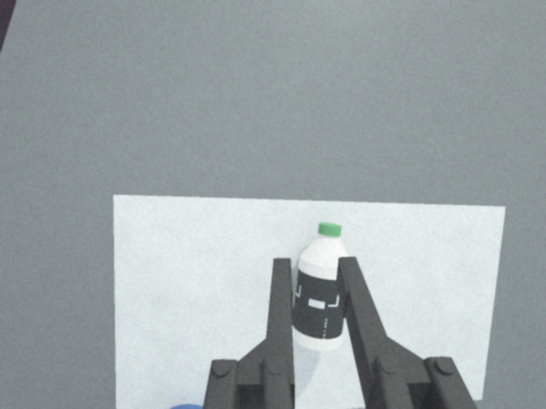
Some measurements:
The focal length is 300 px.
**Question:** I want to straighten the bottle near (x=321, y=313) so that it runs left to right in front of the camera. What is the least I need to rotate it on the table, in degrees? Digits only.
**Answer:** 83

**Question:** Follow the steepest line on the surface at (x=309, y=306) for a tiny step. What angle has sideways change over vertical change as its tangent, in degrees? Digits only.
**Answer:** 49

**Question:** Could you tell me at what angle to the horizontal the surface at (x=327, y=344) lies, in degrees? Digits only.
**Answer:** 9

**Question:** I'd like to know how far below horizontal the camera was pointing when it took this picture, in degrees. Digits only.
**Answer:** 80

